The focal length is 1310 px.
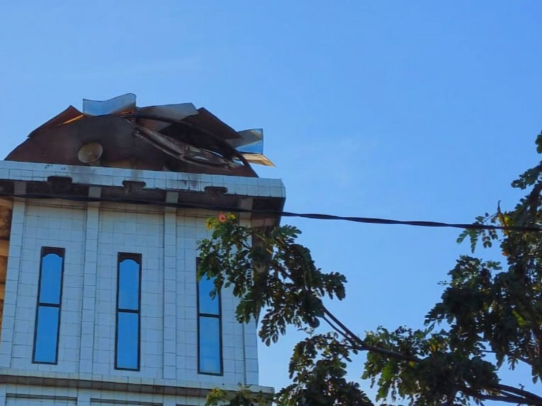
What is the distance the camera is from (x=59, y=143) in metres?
27.8

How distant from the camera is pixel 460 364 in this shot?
616 inches

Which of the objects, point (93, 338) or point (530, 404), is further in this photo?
point (93, 338)

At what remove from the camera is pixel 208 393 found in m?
24.5

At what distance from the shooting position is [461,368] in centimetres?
1559

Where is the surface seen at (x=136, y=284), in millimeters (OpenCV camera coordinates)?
(-2697, 1650, 26264)

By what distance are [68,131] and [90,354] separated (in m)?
5.37

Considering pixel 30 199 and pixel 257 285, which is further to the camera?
pixel 30 199

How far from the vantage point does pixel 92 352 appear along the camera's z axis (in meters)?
24.9

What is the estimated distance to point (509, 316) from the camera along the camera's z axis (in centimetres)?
1578

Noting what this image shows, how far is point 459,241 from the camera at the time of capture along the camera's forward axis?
56.5 feet

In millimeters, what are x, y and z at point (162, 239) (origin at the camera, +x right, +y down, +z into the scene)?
(-2242, 749, 26938)

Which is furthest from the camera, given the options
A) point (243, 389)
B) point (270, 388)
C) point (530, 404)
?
point (270, 388)

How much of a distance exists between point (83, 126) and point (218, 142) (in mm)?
3039

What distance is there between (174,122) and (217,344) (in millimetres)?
5239

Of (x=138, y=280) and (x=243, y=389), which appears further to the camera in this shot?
(x=138, y=280)

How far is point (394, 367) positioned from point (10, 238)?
12033 millimetres

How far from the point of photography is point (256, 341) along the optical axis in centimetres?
2597

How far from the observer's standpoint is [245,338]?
25.8 meters

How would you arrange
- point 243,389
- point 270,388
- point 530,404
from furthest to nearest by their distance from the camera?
point 270,388 → point 243,389 → point 530,404

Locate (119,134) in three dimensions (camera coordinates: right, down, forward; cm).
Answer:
(-323, -146, 2787)

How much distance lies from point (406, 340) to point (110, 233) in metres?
10.9

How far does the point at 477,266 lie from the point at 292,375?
2794 millimetres
